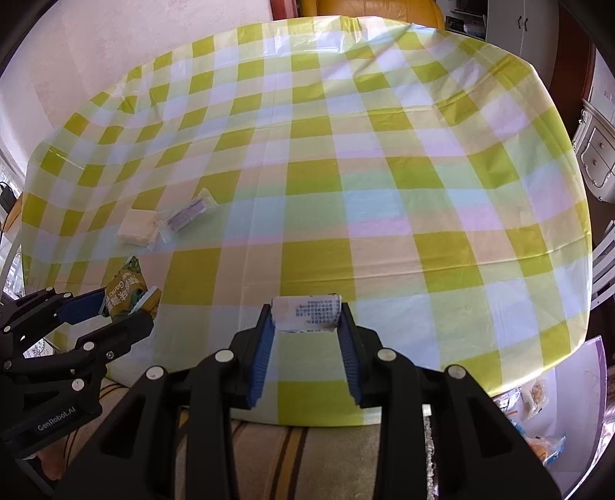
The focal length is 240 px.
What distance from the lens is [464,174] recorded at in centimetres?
22.0

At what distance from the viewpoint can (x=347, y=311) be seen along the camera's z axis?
0.107 m

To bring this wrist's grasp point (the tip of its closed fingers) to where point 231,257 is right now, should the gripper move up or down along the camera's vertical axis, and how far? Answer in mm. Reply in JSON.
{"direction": "up", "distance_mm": 33}

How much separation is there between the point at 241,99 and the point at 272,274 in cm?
36.4

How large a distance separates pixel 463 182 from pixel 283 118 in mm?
268

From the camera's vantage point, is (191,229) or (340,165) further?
(340,165)

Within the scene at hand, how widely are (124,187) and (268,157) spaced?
0.260 metres

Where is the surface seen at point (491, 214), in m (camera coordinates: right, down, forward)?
(0.194, -0.041, 0.190)

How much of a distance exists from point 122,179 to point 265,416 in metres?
0.430

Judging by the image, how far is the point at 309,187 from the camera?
23.3cm

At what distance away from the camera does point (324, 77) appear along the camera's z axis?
347mm

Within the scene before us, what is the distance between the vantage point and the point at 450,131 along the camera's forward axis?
248 millimetres

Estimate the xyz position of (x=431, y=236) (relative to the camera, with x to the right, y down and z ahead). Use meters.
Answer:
(0.109, -0.015, 0.187)

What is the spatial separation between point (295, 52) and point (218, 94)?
0.183 metres

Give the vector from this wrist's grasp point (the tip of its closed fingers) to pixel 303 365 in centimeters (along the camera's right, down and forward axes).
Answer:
(-0.3, 3.9, 1.7)

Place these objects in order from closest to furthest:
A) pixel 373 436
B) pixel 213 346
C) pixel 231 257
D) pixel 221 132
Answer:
1. pixel 373 436
2. pixel 213 346
3. pixel 231 257
4. pixel 221 132

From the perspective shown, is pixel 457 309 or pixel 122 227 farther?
pixel 122 227

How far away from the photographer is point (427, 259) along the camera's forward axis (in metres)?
0.176

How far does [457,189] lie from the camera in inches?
8.32

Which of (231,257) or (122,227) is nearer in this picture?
(231,257)

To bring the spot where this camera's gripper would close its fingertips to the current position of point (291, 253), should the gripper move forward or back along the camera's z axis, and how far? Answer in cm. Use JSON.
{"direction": "forward", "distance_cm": 6.4}

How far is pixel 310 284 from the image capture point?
0.583ft

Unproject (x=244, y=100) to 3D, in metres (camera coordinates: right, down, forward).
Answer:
(-0.115, -0.283, 0.361)

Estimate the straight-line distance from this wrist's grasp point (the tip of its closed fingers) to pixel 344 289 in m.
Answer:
0.052

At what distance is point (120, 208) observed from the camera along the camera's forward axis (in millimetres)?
270

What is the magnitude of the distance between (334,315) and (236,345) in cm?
4.7

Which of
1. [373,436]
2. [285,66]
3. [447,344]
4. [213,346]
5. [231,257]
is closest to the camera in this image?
[373,436]
